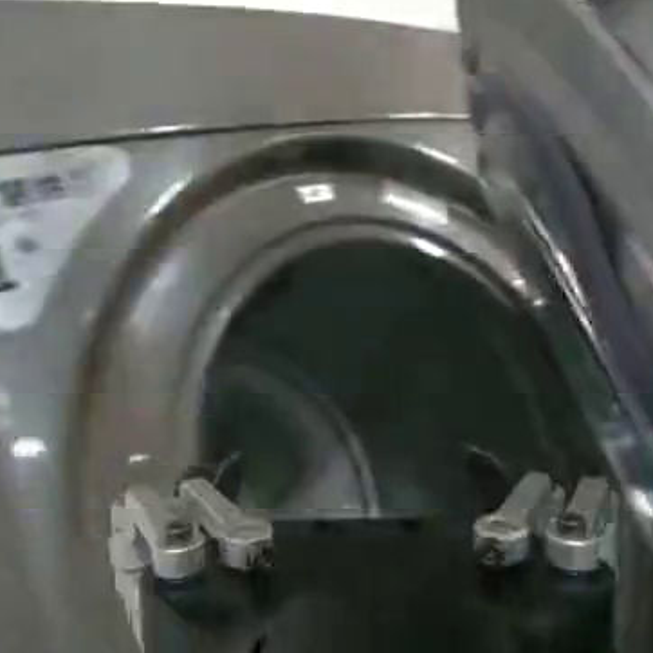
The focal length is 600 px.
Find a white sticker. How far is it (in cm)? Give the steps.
Position in the image: (26, 199)
Opposite edges: (31, 154), (48, 296)
Apparent span = √((48 − 31)² + (296 − 154)²) = 143 px
Real span ≈ 9.8 cm
Depth = focal length × real span / apparent span = 600 × 9.8 / 143 = 41.1 cm
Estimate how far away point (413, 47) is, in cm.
70.2
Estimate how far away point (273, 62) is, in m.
0.56
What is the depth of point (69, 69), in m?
0.44
